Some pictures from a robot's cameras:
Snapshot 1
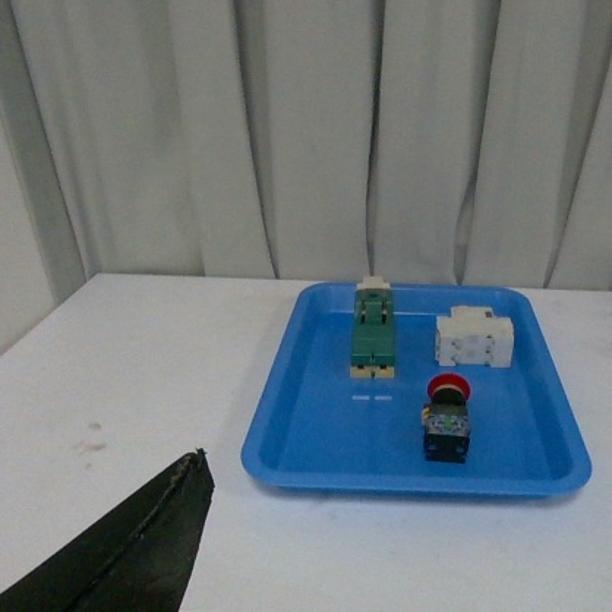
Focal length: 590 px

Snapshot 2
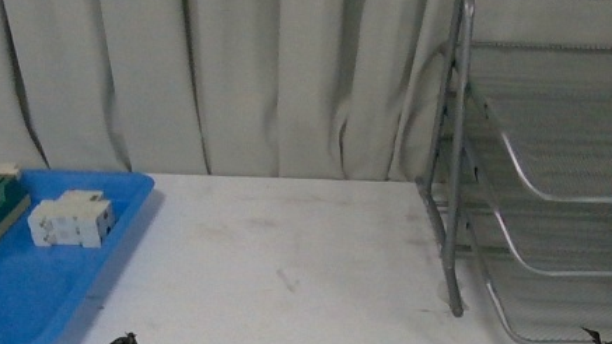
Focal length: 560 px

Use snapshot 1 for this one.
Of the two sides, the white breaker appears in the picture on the right.
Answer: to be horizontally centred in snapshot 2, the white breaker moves right.
